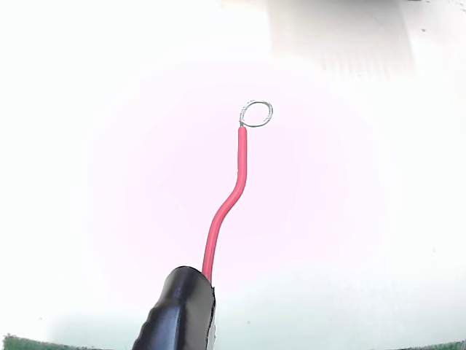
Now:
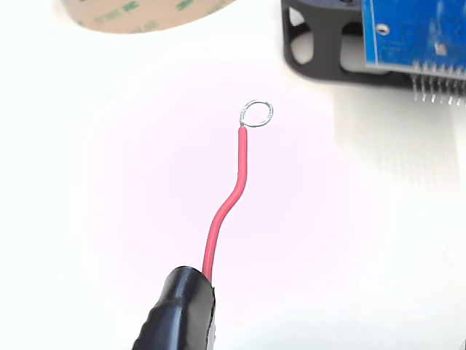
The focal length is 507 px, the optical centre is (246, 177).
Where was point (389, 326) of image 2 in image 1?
[355, 264]
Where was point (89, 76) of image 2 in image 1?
[15, 29]
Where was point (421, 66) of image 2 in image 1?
out of view
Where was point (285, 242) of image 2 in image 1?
[224, 175]
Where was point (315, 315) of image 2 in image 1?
[266, 256]
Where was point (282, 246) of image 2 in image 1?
[222, 180]
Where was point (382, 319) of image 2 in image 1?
[346, 256]
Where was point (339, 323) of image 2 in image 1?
[295, 264]
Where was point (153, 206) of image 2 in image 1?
[80, 151]
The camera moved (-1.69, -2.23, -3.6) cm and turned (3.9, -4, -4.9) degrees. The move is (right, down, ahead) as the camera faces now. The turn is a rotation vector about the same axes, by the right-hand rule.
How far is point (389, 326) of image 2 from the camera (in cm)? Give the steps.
Same point in image 1: (355, 264)
Lens distortion: too large to triangulate
Depth by eye ≈ 26.7 cm
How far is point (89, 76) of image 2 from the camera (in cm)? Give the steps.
Same point in image 1: (15, 29)
Lens distortion: too large to triangulate
Depth by eye ≈ 39.5 cm
